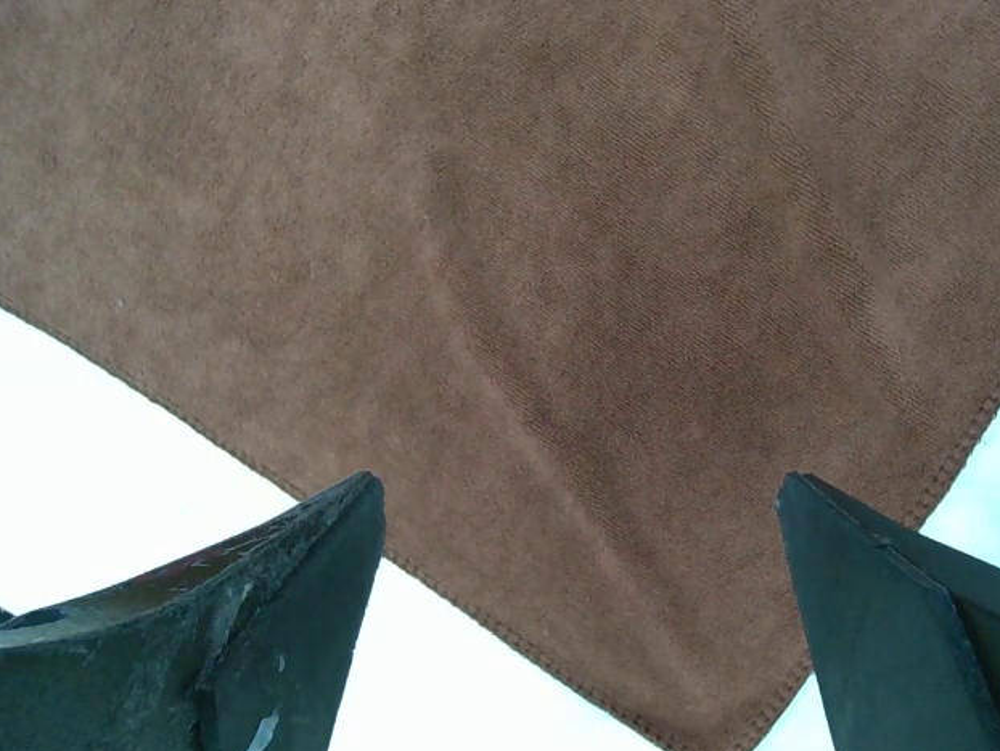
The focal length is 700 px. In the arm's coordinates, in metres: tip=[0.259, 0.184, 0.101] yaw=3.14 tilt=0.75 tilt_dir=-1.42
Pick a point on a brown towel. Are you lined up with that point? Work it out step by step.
Brown towel: at (582, 261)
Spot straight below the gripper: (628, 419)
Error right in the picture ≈ -0.016 m
Error up in the picture ≈ 0.052 m
Picture right, in the arm's axes = (cos(yaw), sin(yaw)) = (cos(3.14), sin(3.14)) = (-1.000, 0.002)
Picture up, in the arm's axes = (-sin(yaw), cos(yaw)) = (-0.002, -1.000)
Move = error right × picture right + error up × picture up = -0.016 × (-1.000, 0.002) + 0.052 × (-0.002, -1.000) = (0.016, -0.052) m
New position = tip + move = (0.259, 0.184) + (0.016, -0.052) = (0.275, 0.132) m
Length of the move = √(0.016² + (-0.052)²) = 0.054 m
Lined up (within 0.02 m)? 0.054 ≥ 0.02, so no
